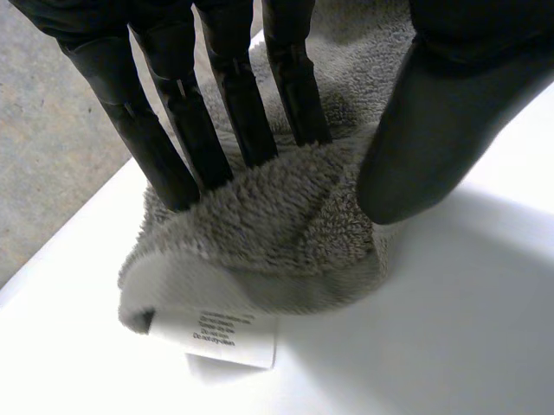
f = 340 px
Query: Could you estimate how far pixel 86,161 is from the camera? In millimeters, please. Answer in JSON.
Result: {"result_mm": 580}
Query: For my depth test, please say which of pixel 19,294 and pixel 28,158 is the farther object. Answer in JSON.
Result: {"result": "pixel 28,158"}
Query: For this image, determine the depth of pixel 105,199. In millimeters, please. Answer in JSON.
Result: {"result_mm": 509}
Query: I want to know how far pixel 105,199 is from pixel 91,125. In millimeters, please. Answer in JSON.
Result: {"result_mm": 150}
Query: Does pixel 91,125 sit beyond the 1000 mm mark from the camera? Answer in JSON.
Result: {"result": false}
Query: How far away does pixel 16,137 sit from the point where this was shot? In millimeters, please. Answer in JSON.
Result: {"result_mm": 527}
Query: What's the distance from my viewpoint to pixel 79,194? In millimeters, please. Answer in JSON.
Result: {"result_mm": 589}
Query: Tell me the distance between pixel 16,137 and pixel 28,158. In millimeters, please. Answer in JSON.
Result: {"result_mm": 35}
